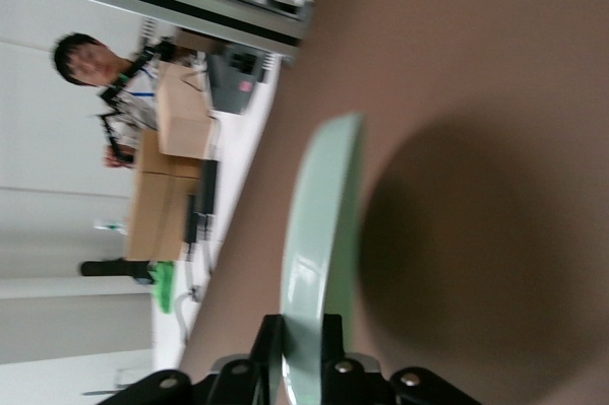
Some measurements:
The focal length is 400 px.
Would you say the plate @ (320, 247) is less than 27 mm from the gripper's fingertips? no
